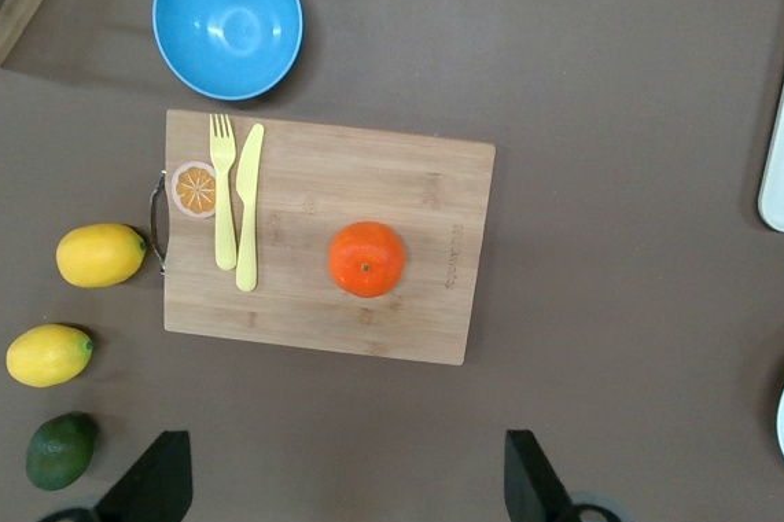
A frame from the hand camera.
Own-frame vertical end effector shift toward the yellow knife at (249, 162) ... Up.
gap fingertips the orange at (365, 256) ... 32.6 cm.
forward gap from the gripper tips along the approach axis to the yellow knife at (249, 162) ... 37.7 cm.
sideways offset of the yellow knife at (249, 162) from fingertips ... 12.4 cm left.
